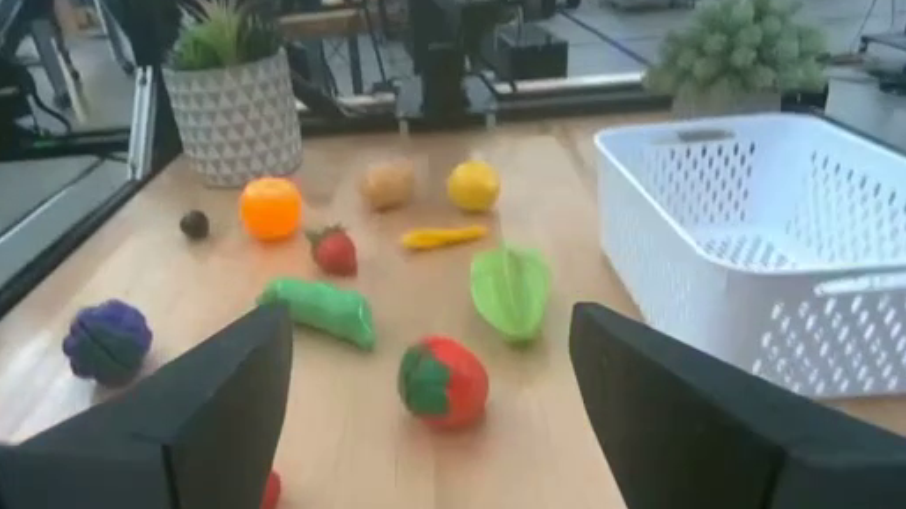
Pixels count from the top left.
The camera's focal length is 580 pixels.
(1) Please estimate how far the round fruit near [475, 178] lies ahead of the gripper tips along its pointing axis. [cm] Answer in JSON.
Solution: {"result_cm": 37.9}
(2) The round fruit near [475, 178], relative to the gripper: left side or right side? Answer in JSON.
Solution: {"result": "right"}
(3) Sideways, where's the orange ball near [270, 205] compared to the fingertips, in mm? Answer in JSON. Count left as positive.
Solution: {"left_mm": 105}
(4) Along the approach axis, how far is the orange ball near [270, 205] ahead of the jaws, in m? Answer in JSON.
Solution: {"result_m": 0.362}
